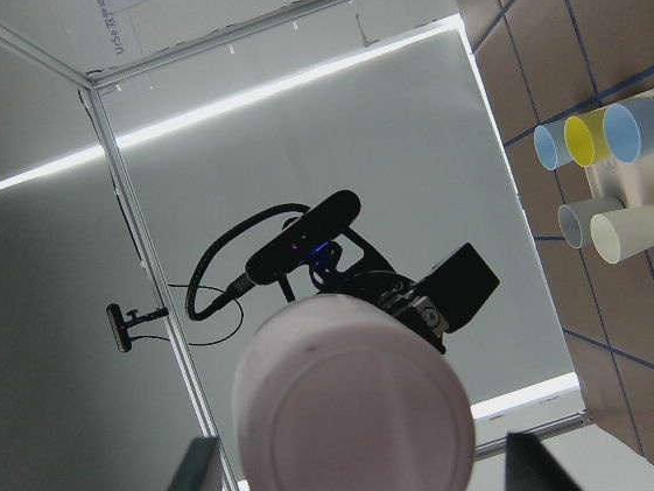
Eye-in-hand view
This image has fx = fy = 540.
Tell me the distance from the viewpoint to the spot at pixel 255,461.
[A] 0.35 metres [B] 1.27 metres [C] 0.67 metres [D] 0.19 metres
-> D
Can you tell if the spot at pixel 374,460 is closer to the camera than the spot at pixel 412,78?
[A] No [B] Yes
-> B
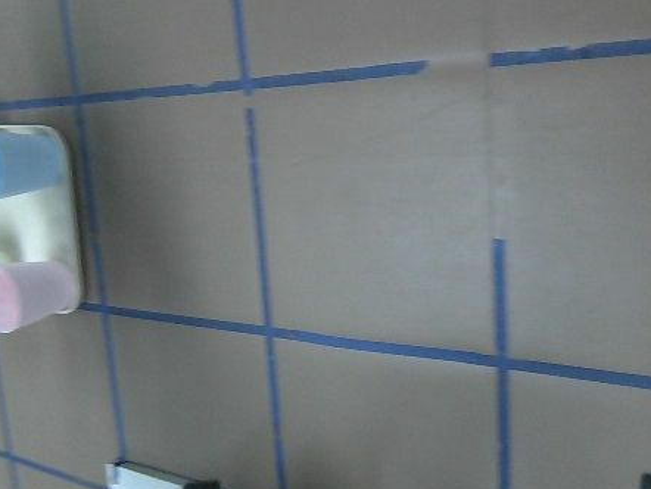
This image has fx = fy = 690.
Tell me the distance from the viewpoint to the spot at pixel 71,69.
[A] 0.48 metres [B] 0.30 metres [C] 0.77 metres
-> C
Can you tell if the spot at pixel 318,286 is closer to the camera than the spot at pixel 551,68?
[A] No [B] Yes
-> A
